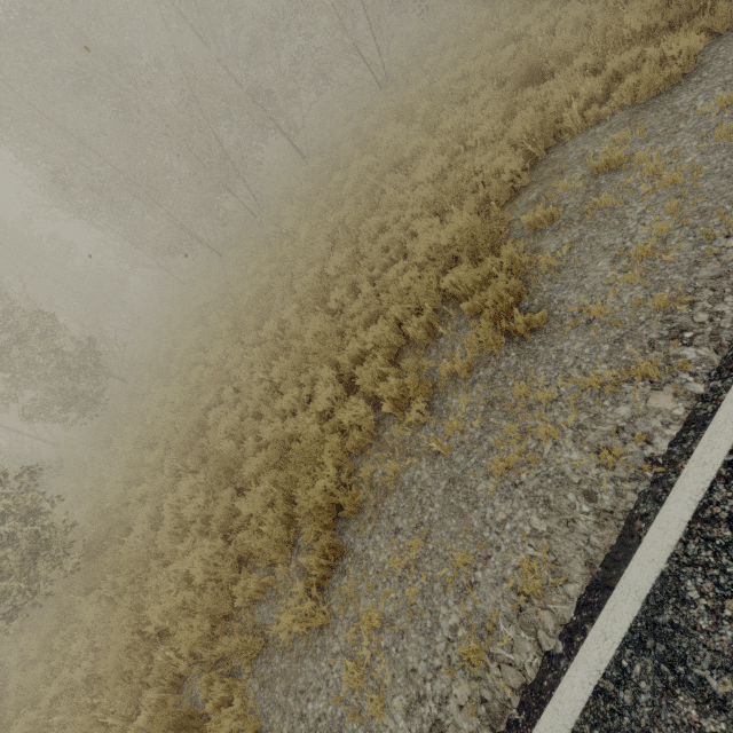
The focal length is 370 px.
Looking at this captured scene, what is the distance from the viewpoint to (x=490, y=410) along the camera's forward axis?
4223mm

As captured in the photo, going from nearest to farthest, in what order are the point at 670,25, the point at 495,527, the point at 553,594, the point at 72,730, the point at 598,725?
the point at 598,725 → the point at 553,594 → the point at 495,527 → the point at 72,730 → the point at 670,25

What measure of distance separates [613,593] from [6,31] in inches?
942

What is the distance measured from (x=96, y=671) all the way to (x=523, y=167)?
11.9m

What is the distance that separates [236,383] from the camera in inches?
363

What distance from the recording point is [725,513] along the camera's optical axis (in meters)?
2.45

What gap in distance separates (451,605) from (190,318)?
15.5 m

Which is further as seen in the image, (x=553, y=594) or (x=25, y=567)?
(x=25, y=567)

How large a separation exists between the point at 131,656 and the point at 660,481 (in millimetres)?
7478

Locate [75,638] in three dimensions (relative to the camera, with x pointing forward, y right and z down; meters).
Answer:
(7.61, -6.05, 5.65)

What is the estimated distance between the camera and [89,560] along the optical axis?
28.3ft

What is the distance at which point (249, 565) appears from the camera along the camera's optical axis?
5.56 metres

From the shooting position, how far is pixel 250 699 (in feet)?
13.7

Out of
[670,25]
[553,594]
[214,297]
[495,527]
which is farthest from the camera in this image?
[214,297]

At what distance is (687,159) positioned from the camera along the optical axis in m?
4.38

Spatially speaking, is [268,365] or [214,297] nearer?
[268,365]

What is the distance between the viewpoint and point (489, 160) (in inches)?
283

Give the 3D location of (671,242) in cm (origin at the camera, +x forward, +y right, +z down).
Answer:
(380, 316, -129)

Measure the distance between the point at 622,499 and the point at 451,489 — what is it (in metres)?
1.56

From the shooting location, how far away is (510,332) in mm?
4664

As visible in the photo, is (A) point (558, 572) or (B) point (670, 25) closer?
(A) point (558, 572)

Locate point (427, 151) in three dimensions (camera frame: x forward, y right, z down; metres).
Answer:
(9.40, 1.57, -5.51)

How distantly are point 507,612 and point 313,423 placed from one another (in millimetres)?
3933
